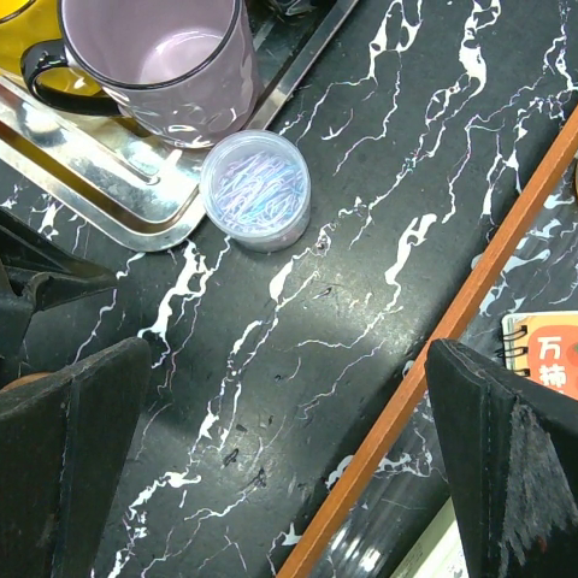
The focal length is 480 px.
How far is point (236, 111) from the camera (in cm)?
28.0
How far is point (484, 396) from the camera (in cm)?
10.4
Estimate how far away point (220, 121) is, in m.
0.275
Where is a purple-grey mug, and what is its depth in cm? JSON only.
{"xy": [174, 60], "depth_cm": 30.5}
